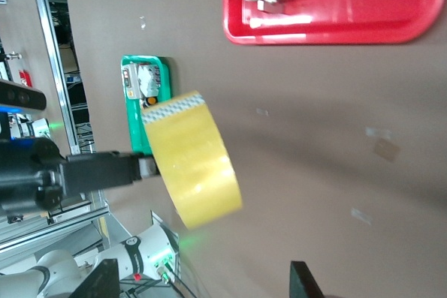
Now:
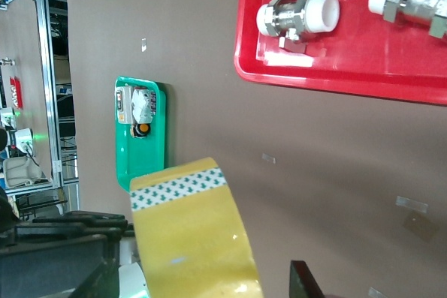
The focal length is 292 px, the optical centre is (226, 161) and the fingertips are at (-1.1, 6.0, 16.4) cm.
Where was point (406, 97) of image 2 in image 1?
[367, 41]
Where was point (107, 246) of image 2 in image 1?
[130, 163]
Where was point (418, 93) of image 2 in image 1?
[376, 36]
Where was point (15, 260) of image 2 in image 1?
[74, 166]
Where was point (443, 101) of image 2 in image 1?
[394, 41]
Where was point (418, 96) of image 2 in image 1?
[376, 39]
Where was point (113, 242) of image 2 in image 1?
[134, 160]
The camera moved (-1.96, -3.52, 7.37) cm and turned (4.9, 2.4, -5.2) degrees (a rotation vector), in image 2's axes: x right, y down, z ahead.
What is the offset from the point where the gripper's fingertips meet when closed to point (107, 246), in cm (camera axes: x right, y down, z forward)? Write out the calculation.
In image 1: (130, 163)
Lens distortion: small
Without the rotation = (130, 163) rotated by (-4.9, -2.4, 5.2) degrees = (115, 179)
Parallax in y = 179 - 246 = -67 px
Pixels from centre = 179 - 161 = 18 px
Depth = (focal length * move down - pixels from centre * move ahead) / parallax = (292 * (-3.52) - 18 * 7.37) / (-67) = (-1027.84 - 132.66) / (-67) = -1160.5 / (-67) = 17.3 cm
Right of the camera = (x - centre x) * depth / focal length = (107 - 226) * 17.3 / 292 = -7.1 cm
Down from the camera = (y - centre y) * depth / focal length = (246 - 161) * 17.3 / 292 = 5.0 cm
From the fingertips = (right, down, depth) - fingertips = (-7.1, 5.0, 17.3) - (-1.1, 6.0, 16.4) = (-6.0, -1.0, 0.9) cm
If I closed now, would that point be between the fingertips? no
